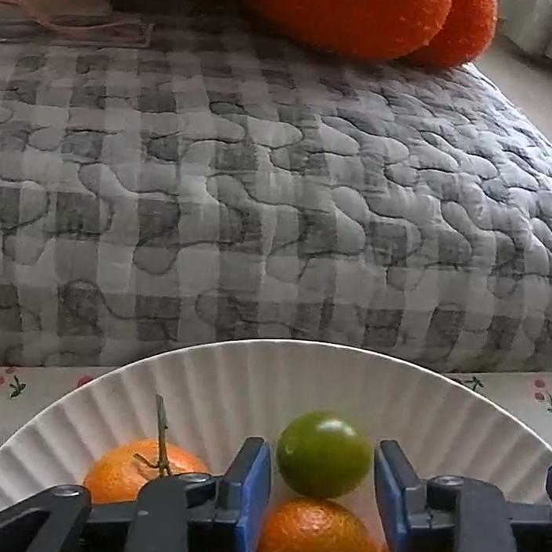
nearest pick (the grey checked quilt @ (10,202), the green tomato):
green tomato
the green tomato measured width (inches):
1.0
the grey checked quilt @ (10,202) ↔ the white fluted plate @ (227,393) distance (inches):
4.2
